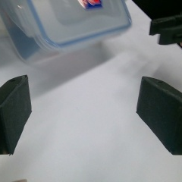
### From where the camera is, is the container at (64, 22) the more distant one compared to point (98, 106)?
No.

### Judging from the image, how far is the container at (64, 22) from point (127, 79) (metres)?
0.167

### Nearer to camera: point (116, 57), or point (68, 14)?
point (68, 14)

### distance from point (102, 82) to point (95, 148) (metres)?
0.108

### In terms of distance from the camera, does point (62, 78) exceed point (102, 82)?
No.

### Give me the direct distance from point (68, 14) to point (116, 57). (Unit: metres)
0.163

